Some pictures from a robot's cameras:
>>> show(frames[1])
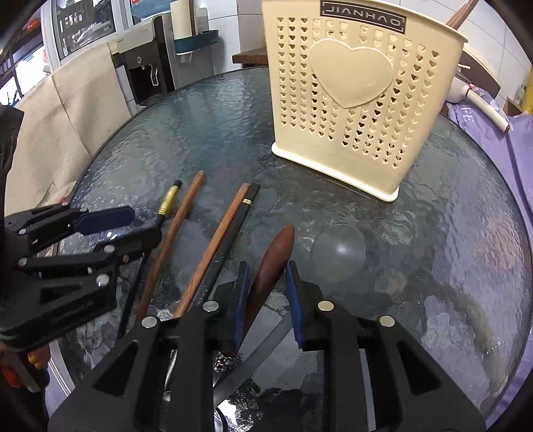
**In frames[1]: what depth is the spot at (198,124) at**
I'd estimate 257 millimeters.

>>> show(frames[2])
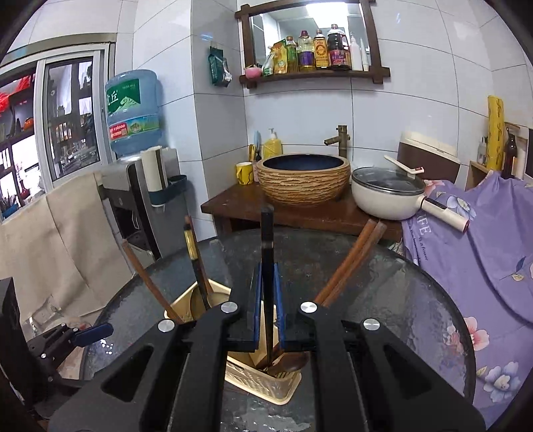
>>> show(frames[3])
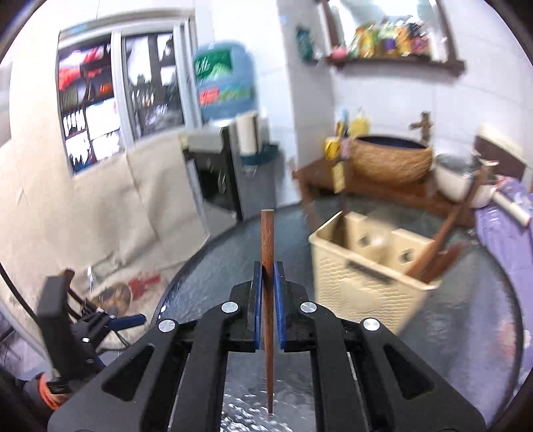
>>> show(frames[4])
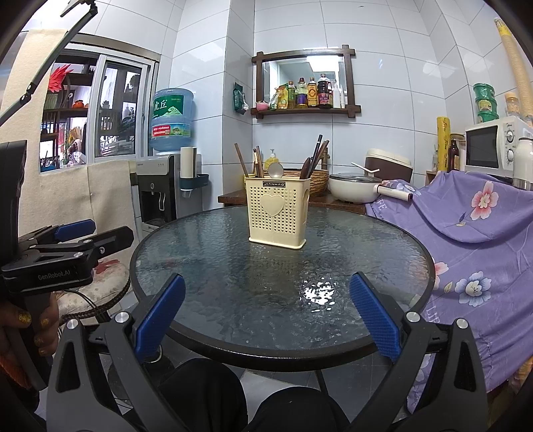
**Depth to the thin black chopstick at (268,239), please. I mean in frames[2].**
I'd say 117 millimeters.

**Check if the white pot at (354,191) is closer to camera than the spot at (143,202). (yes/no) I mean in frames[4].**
yes

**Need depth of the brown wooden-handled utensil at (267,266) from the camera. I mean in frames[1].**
Looks like 122 millimeters.

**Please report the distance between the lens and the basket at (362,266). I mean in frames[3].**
Roughly 177 millimeters.

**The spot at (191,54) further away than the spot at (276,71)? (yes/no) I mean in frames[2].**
no

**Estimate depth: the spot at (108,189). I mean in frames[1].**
About 192 millimeters.

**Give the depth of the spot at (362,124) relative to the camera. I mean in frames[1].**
That's 131 millimeters.

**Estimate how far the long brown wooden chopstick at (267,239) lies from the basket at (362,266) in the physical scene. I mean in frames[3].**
I get 112 millimeters.

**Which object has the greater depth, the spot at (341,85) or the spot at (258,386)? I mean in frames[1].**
That would be the spot at (341,85).

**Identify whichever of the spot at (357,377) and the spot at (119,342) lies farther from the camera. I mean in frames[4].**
It's the spot at (357,377).

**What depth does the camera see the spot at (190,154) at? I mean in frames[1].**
Depth: 213 millimeters.

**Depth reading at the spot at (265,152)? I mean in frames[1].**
Depth: 208 millimeters.

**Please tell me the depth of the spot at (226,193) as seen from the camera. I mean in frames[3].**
It's 972 millimeters away.

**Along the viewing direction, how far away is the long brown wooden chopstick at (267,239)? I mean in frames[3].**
122 millimeters, roughly.

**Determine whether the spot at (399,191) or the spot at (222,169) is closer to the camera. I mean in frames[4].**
It looks like the spot at (399,191) is nearer.

